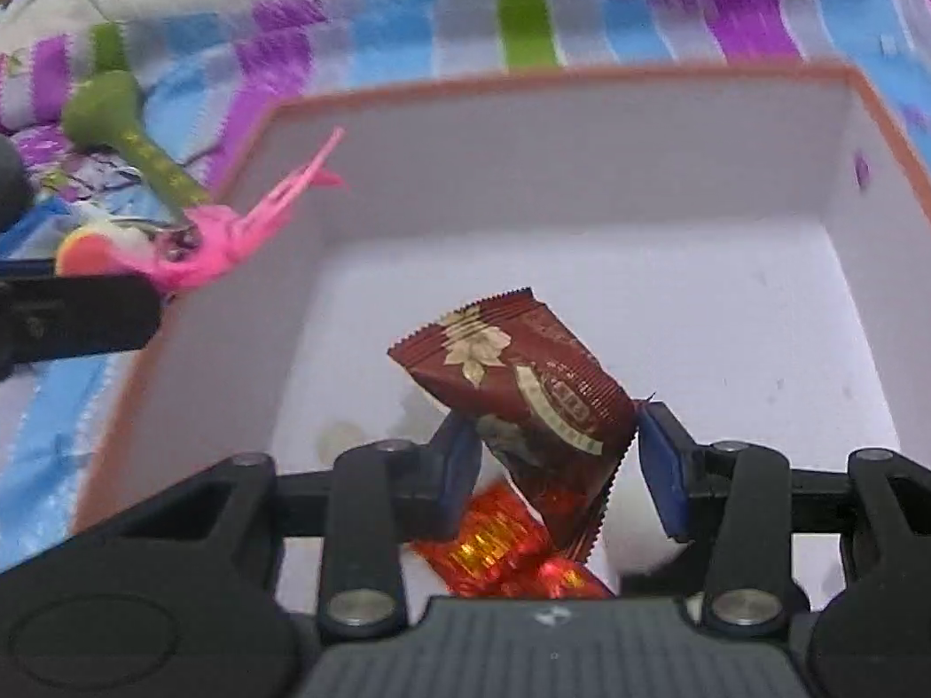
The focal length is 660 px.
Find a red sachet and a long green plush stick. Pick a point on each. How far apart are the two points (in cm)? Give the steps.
Red sachet: at (498, 357), depth ≈ 13.0 cm
Long green plush stick: at (99, 113), depth ≈ 53.0 cm
Difference in the image plane ≈ 47.5 cm
Depth difference = 53.0 - 13.0 = 40.0 cm
Straight-line distance = √(difference in the image plane² + depth difference²) = √(47.5² + 40.0²) = 62.1 cm
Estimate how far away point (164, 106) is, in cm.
56.2
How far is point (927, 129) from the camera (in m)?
0.461
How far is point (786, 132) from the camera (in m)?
0.360
